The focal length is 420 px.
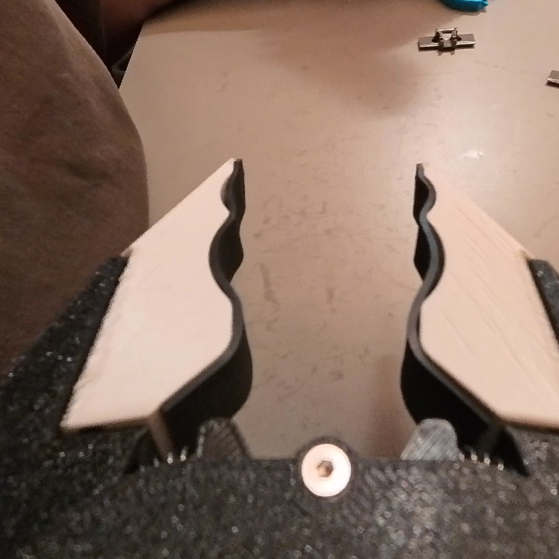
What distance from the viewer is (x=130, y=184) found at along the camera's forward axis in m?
0.236

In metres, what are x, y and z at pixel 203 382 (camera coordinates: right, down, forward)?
(-0.011, 0.015, 0.072)

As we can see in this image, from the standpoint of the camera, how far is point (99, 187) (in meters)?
0.222

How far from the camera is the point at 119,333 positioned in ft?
0.268

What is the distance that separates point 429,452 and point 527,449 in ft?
0.046

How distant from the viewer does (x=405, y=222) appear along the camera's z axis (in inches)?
7.93

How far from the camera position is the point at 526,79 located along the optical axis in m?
0.227

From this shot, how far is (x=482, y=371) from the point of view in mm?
68

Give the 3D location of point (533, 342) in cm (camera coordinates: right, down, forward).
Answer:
(4.5, 1.1, 7.1)

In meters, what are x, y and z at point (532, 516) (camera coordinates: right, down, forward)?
(0.030, 0.027, 0.050)

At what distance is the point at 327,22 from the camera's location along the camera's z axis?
11.51 inches

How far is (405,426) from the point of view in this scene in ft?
0.539

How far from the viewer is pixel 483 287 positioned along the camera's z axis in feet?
0.266
